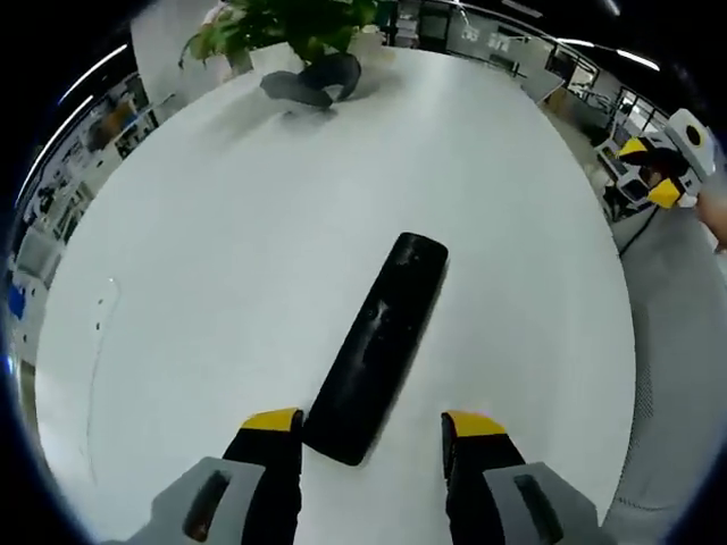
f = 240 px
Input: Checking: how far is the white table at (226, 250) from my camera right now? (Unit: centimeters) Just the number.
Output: 17.1
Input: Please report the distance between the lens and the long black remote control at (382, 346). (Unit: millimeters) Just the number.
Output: 129
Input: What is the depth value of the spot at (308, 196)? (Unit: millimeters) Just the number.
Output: 195
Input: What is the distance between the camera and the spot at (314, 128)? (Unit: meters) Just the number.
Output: 0.253
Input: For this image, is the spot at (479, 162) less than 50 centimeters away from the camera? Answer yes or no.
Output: Yes
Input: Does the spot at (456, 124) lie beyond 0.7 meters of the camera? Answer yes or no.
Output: No
